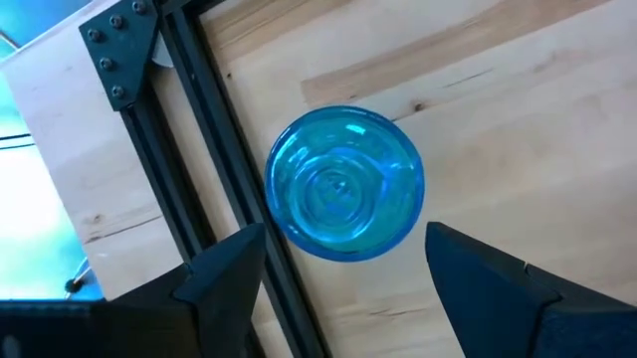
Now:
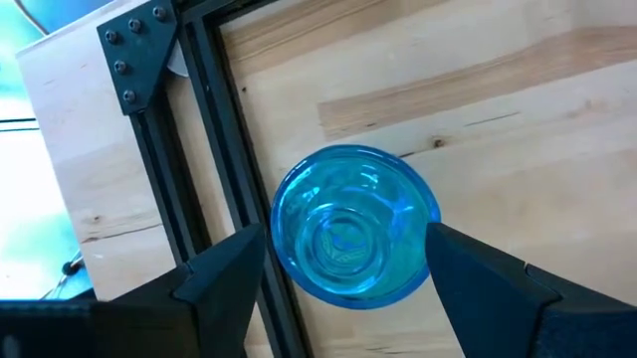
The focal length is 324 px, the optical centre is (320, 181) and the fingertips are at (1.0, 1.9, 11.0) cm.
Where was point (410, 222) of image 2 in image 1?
[397, 178]
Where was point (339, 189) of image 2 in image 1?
[326, 148]
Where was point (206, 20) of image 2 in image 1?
[186, 9]
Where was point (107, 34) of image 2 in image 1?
[90, 33]
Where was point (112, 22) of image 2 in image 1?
[94, 20]
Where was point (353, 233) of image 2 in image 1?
[343, 184]
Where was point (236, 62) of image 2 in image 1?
[218, 49]
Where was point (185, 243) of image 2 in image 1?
[187, 232]
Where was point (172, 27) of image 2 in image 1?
[153, 20]
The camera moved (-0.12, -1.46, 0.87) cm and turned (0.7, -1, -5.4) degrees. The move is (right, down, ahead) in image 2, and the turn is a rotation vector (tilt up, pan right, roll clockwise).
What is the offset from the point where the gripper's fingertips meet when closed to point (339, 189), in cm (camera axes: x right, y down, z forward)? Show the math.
Same point in image 1: (326, 148)
Lens distortion: small
Corrected for the turn = (326, 148) rotated by (-0.7, 1, 5.4) degrees = (335, 153)
Disparity in y = 153 − 189 = -36 px
Pixels from centre = 153 − 181 = -28 px
Depth = (focal length × move down − pixels from centre × move ahead) / disparity = (324 × (-1.46) − (-28) × 0.87) / (-36) = (-473.04 − (-24.36)) / (-36) = -448.68 / (-36) = 12.5 cm
Right of the camera = (x − centre x) × depth / focal length = (339 − 320) × 12.5 / 324 = 0.7 cm
Down from the camera = (y − centre y) × depth / focal length = (189 − 181) × 12.5 / 324 = 0.3 cm
Offset = (right, down, depth) − fingertips = (0.7, 0.3, 12.5) − (1.0, 1.9, 11.0) = (-0.3, -1.6, 1.5) cm
Between the fingers? no
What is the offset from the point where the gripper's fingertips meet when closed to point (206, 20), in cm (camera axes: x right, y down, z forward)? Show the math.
Same point in image 1: (186, 9)
Lens distortion: small
Corrected for the turn = (186, 9) rotated by (-0.7, 1, 5.4) degrees = (210, 4)
Disparity in y = 4 − 20 = -16 px
Pixels from centre = 4 − 181 = -177 px
Depth = (focal length × move down − pixels from centre × move ahead) / disparity = (324 × (-1.46) − (-177) × 0.87) / (-16) = (-473.04 − (-153.99)) / (-16) = -319.05 / (-16) = 19.9 cm
Right of the camera = (x − centre x) × depth / focal length = (206 − 320) × 19.9 / 324 = -7.0 cm
Down from the camera = (y − centre y) × depth / focal length = (20 − 181) × 19.9 / 324 = -9.9 cm
Offset = (right, down, depth) − fingertips = (-7.0, -9.9, 19.9) − (1.0, 1.9, 11.0) = (-8.0, -11.8, 8.9) cm
Between the fingers? no
